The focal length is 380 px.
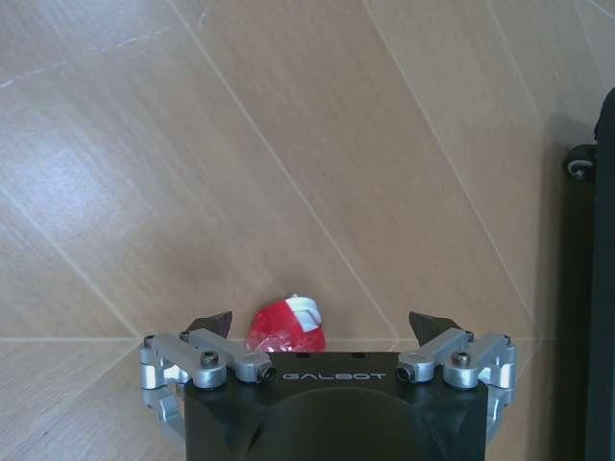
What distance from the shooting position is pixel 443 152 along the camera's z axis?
34.4 cm

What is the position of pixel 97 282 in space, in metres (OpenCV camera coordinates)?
(-0.123, 0.029, 0.223)

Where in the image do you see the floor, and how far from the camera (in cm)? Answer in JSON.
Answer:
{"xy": [241, 144], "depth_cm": 26.2}

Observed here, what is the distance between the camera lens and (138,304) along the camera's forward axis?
0.767 feet

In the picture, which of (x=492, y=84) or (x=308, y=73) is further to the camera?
(x=492, y=84)

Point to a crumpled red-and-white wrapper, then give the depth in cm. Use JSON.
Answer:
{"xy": [286, 327], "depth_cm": 24.3}

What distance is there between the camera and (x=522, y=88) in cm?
39.1

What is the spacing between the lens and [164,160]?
0.240 metres

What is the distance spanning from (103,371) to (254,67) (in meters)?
0.222

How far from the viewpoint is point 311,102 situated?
286 millimetres

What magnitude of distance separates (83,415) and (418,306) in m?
0.261

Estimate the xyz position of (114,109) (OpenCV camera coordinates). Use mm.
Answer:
(-115, -77, 227)

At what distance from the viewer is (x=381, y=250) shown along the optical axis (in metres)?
0.315

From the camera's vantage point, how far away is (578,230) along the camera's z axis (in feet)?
1.438

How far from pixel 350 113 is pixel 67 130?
7.76 inches

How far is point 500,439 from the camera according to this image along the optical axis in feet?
1.247

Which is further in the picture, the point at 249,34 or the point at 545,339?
the point at 545,339

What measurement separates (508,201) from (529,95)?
11.9cm

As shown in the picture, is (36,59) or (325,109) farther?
(325,109)
